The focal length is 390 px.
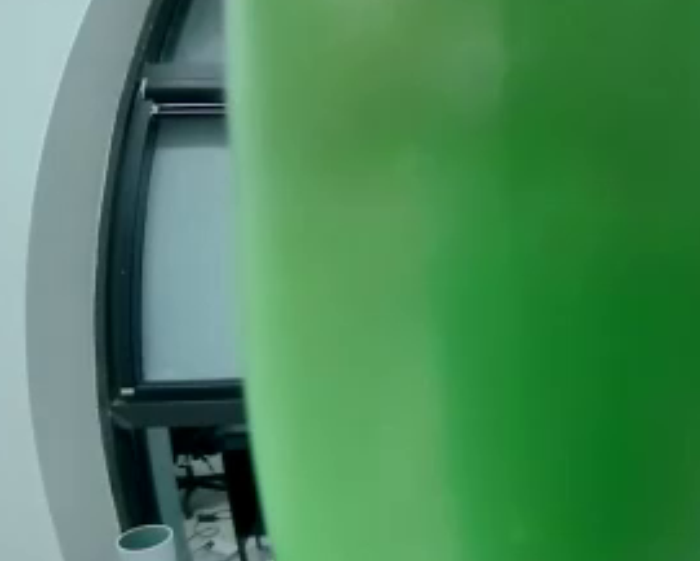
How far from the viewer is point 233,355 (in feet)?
3.553

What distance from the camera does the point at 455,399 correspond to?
0.107ft

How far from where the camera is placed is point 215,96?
3.583 feet

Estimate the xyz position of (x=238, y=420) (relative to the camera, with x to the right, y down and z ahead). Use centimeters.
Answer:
(-29.3, 33.5, 98.9)

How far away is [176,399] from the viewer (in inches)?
39.21

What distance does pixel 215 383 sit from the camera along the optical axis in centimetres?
103.9

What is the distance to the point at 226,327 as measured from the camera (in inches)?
42.96

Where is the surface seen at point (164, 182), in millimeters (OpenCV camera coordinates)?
(-512, -273, 1131)

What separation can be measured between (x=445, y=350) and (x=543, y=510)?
1.8cm

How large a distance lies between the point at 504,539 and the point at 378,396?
18 millimetres

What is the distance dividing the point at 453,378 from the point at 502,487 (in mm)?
11

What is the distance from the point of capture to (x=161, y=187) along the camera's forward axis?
3.704 ft

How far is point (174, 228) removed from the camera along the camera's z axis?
3.664ft

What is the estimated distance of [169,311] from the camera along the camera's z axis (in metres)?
1.090

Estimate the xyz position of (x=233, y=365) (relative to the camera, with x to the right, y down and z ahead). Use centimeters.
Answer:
(-31.6, 21.6, 107.9)
